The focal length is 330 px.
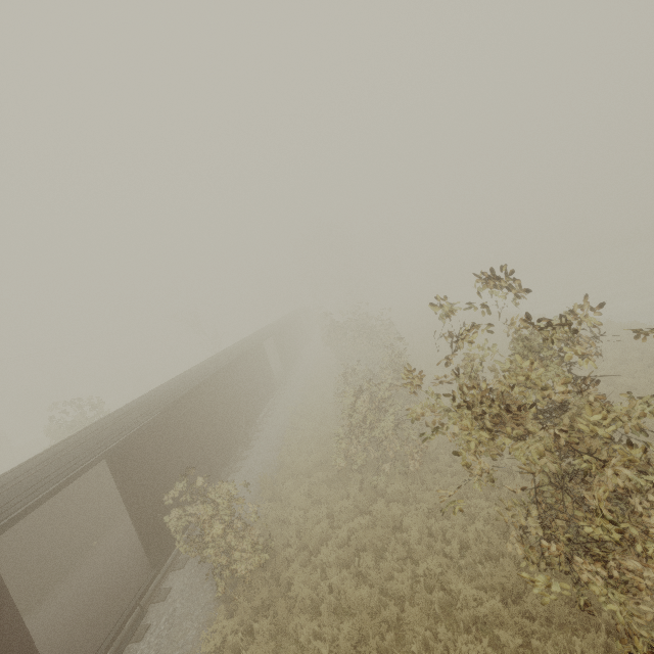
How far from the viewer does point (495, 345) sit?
235 inches

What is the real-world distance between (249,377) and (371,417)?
30.8 ft

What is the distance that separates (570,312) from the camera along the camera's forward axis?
204 inches

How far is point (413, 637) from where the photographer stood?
6922mm

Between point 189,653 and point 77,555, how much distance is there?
520 centimetres

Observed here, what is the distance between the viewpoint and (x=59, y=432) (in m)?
19.3

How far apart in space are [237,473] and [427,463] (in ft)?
28.2

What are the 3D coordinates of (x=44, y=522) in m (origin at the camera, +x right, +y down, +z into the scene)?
(-8.27, 5.73, 9.57)

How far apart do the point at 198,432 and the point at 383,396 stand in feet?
23.7

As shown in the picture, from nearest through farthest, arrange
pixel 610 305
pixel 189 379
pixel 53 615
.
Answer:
pixel 53 615
pixel 189 379
pixel 610 305

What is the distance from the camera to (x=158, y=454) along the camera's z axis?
10133mm

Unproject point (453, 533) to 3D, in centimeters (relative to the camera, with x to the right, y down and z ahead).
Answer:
(342, 561, 887)

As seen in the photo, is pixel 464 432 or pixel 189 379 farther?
pixel 189 379

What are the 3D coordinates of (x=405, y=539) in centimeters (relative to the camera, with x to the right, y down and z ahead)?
(227, 614, 948)

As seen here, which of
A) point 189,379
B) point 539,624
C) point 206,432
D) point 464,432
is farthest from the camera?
point 189,379

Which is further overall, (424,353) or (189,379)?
(424,353)

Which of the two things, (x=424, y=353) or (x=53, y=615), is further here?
(x=424, y=353)

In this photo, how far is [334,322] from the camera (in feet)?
86.8
